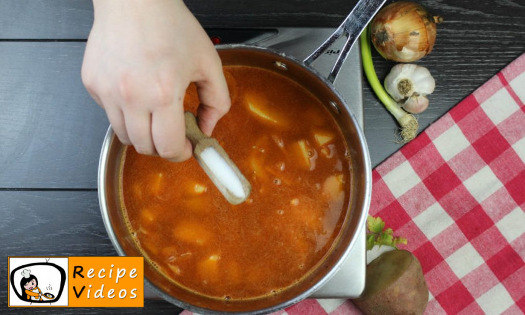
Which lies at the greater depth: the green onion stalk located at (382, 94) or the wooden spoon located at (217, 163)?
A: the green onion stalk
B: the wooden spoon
A
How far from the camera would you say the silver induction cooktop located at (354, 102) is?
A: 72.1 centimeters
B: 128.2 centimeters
A
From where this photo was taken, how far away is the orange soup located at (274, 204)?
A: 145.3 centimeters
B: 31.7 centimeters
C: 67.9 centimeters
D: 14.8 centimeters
C
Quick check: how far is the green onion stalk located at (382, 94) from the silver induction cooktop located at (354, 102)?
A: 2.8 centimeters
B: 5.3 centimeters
B
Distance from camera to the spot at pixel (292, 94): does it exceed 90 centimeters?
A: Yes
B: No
B
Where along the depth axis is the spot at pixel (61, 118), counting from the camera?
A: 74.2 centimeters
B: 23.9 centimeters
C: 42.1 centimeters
A
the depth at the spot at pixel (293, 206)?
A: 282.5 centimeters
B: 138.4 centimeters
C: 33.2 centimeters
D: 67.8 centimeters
D
